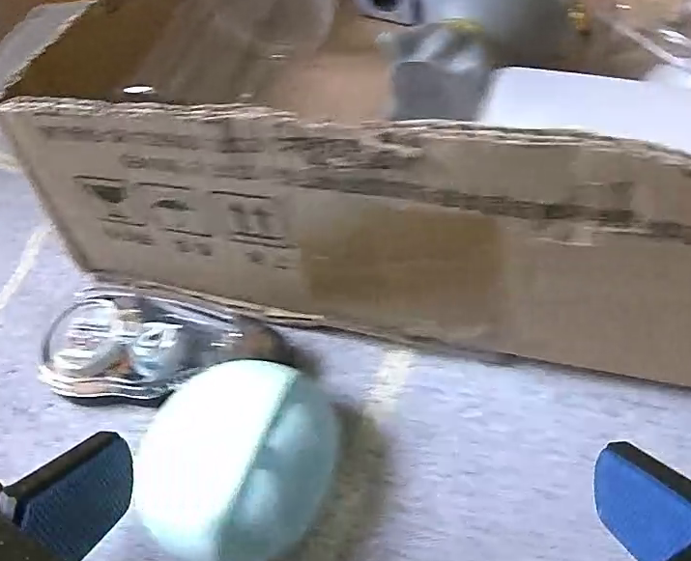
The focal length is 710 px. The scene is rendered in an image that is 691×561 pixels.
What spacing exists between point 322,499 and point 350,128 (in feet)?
0.301

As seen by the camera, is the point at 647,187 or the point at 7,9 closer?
the point at 647,187

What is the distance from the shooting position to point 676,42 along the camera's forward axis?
0.239 m

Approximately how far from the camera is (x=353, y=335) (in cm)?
21.5

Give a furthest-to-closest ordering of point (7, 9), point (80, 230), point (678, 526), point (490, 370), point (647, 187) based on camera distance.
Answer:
point (7, 9) > point (80, 230) > point (490, 370) > point (647, 187) > point (678, 526)

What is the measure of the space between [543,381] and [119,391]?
0.409 ft

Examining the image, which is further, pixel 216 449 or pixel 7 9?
pixel 7 9

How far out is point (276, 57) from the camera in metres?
0.278

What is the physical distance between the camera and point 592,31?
0.772 feet

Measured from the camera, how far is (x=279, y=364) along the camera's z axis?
0.207 meters

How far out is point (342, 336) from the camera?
216mm

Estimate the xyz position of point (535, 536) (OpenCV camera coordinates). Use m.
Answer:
(0.047, 0.063, 0.166)

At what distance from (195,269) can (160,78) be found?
87 mm

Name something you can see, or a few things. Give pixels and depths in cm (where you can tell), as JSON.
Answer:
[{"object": "white container", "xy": [633, 106], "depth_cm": 17.6}, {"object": "pale mint round case", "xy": [236, 464], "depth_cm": 17.0}, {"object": "clear correction-tape dispenser", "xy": [129, 347]}, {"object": "clear jar", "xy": [246, 20]}, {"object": "grey toy", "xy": [469, 20], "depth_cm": 21.7}, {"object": "cardboard box", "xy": [487, 271], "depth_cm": 17.0}]

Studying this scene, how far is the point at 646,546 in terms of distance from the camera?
0.347 feet

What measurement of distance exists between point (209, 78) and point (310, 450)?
16.1 cm

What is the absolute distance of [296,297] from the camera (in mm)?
207

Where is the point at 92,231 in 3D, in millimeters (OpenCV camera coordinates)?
(-81, -16, 221)
